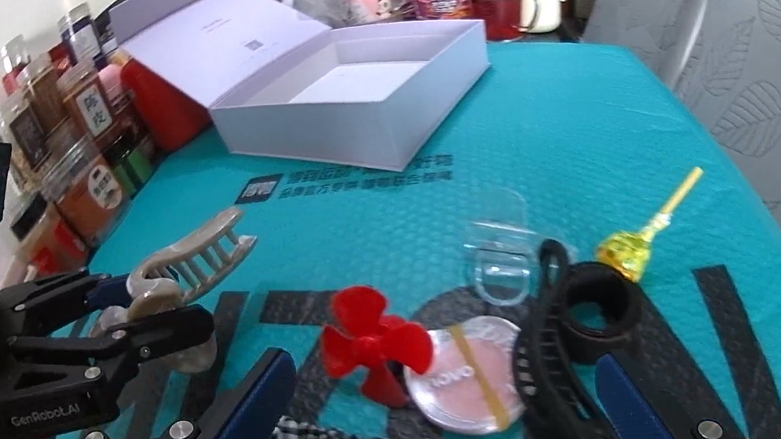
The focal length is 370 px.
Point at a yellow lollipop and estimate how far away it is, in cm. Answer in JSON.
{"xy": [623, 249], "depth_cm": 16.1}
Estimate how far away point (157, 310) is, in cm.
12.4
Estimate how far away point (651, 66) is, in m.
0.55
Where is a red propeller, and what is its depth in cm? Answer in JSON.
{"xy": [375, 337], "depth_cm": 13.5}
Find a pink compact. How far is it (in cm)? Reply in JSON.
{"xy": [464, 402], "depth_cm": 13.5}
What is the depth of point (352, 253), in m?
0.21
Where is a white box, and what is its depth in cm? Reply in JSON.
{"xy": [283, 84], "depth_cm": 38.0}
